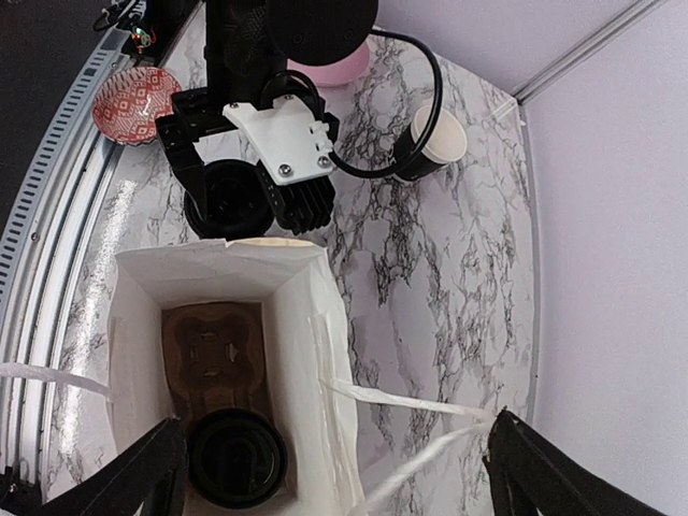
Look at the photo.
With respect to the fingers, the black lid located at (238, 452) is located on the left.
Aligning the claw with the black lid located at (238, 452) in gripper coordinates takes 81 millimetres left and 176 millimetres down.
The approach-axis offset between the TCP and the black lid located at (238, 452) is 111 millimetres.
